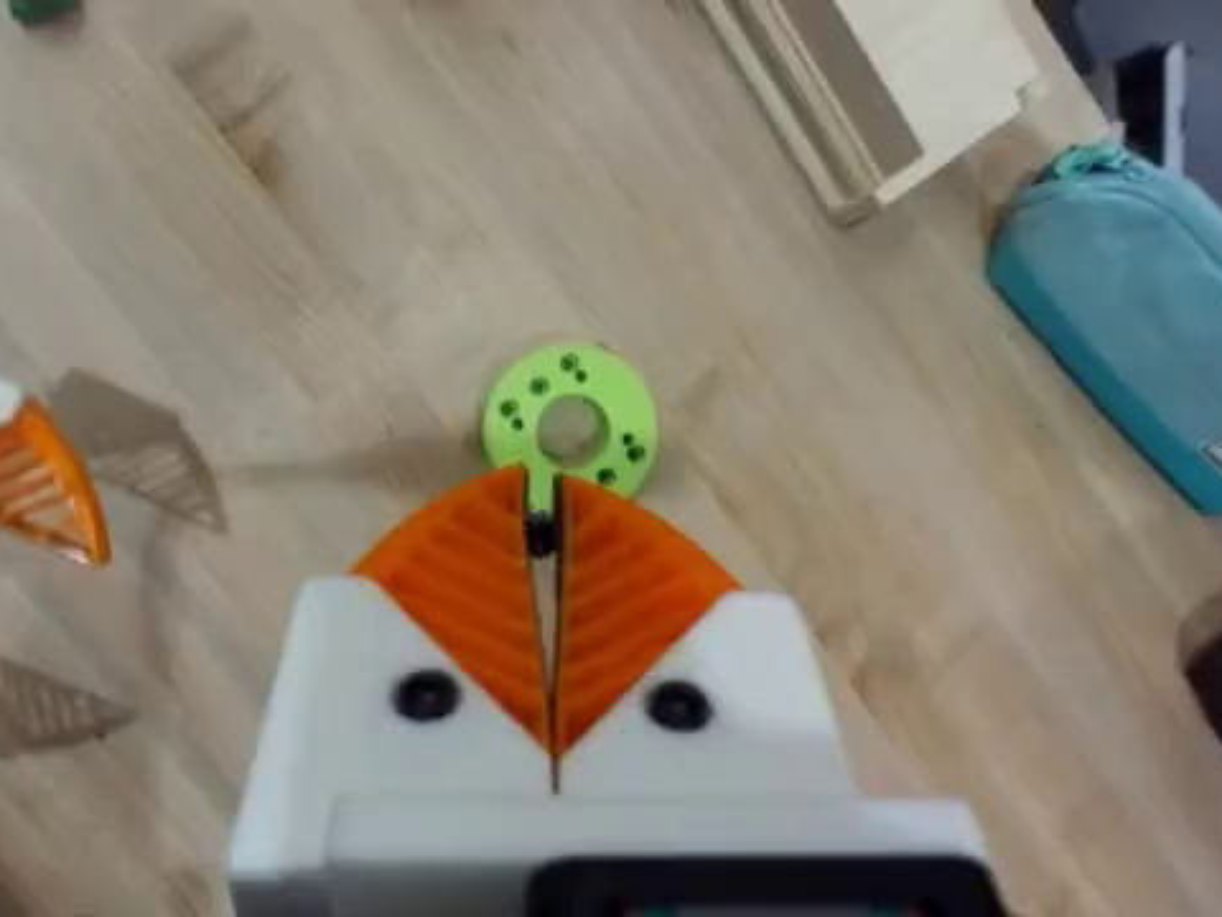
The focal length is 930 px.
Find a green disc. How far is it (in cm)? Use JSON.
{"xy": [574, 424], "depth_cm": 48.5}
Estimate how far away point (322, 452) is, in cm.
46.7
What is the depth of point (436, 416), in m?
0.475
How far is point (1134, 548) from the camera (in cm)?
54.0
